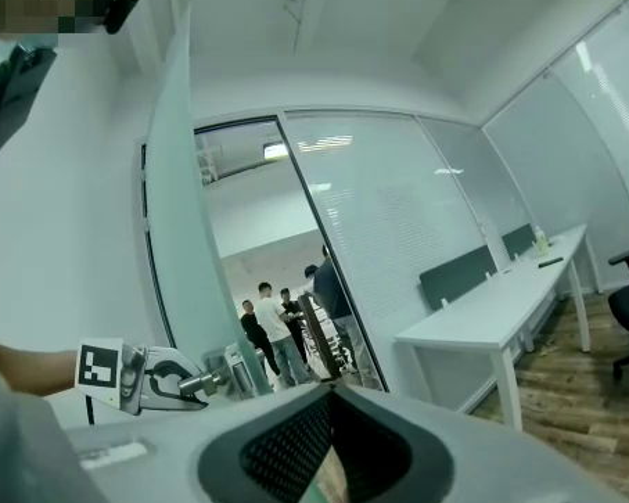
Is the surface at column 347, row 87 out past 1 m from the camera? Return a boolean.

True

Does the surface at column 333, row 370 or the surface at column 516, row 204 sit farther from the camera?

The surface at column 333, row 370

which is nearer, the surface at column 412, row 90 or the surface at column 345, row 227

The surface at column 345, row 227

